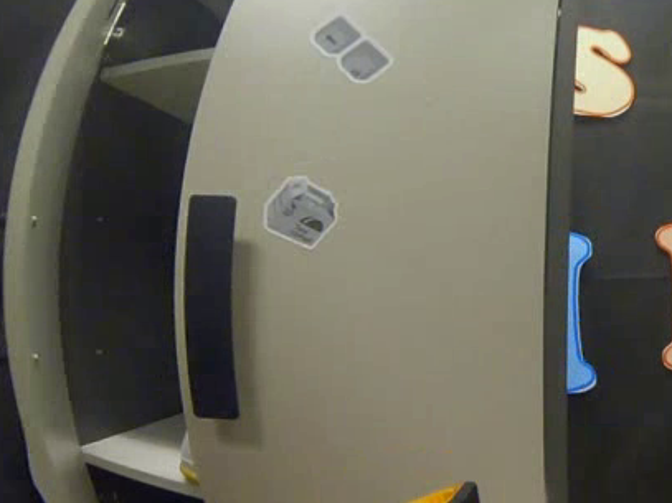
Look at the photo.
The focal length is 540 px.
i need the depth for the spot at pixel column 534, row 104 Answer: 36.2 centimeters
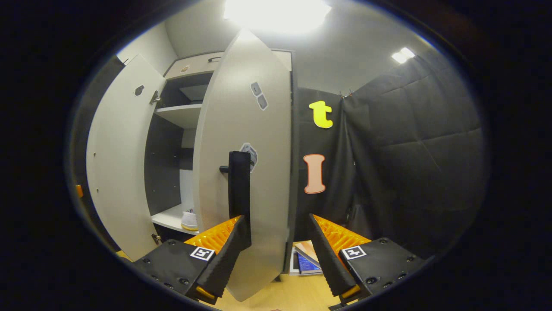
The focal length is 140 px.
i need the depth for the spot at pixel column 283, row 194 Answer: 34.9 centimeters
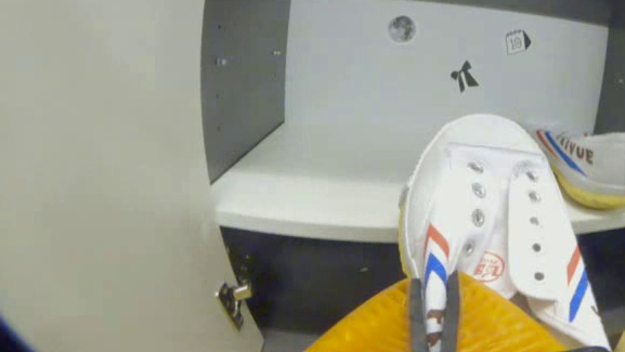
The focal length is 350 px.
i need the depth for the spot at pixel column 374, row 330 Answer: 10.1 centimeters
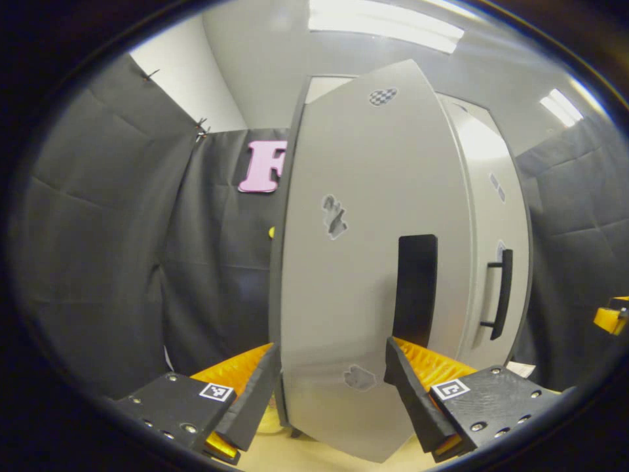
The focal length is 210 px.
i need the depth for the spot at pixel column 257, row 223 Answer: 93.0 centimeters
